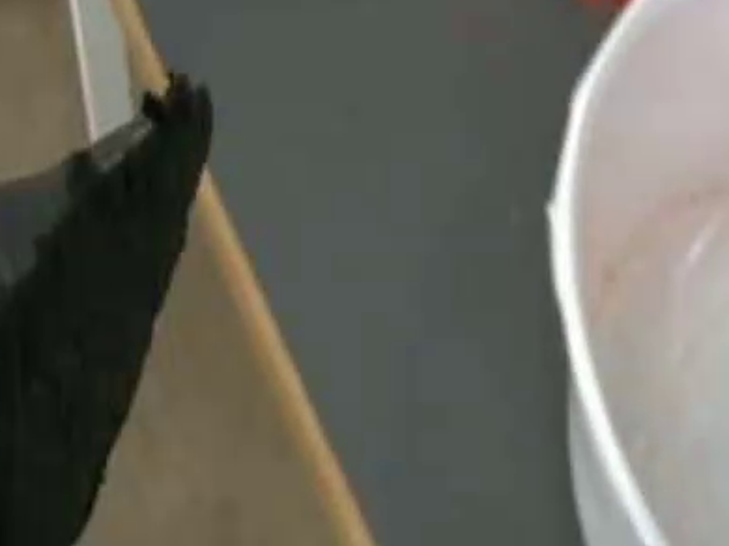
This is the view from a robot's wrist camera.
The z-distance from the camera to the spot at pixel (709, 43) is 313 mm.
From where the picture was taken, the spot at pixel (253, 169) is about 370 mm away.
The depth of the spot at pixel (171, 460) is 1031 mm.
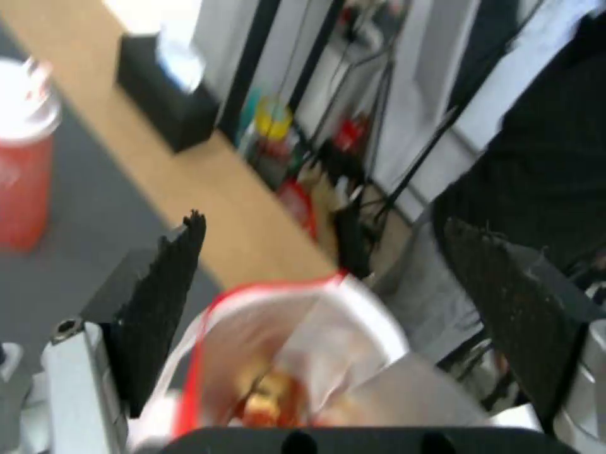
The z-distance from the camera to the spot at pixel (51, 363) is 64 mm.
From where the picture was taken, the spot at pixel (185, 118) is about 641 mm away.
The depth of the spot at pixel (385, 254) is 2262 mm.
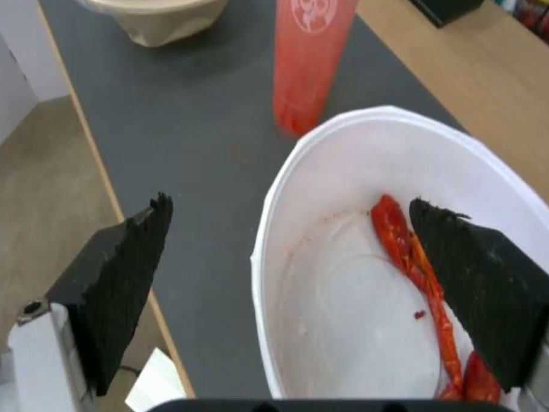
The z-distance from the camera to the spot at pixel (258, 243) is 182 mm.
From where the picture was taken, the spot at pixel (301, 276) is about 274 mm away.
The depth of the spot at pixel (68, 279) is 75 mm.
